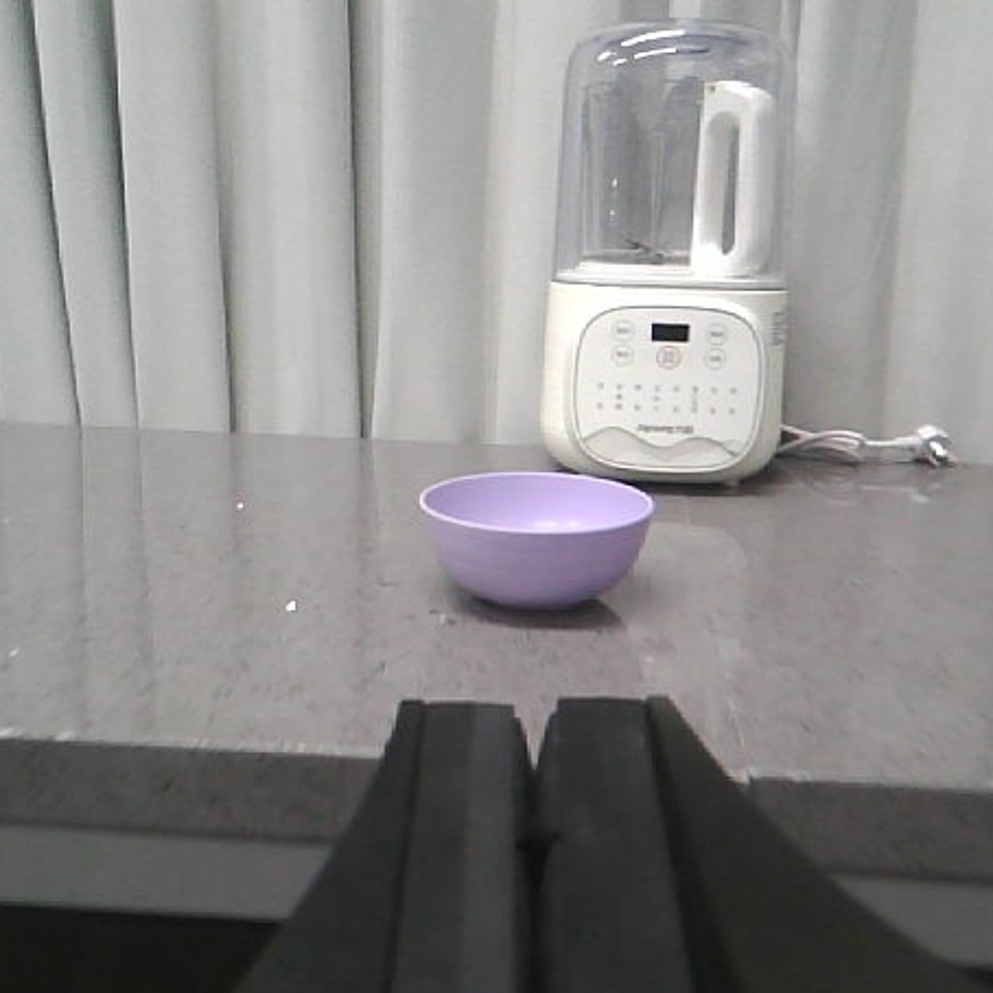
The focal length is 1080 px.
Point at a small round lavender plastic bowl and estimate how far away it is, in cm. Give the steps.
Position in the image: (530, 541)
Endpoints: (434, 541), (641, 541)
Size in pixels = 641 - 434 = 207 px
Physical size ≈ 11.2 cm
Distance from the camera = focal length × physical size / size in pixels = 1080 × 11.2 / 207 = 58.4 cm
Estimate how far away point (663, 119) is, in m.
0.876
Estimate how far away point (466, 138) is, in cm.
102.1
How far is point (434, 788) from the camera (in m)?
0.101
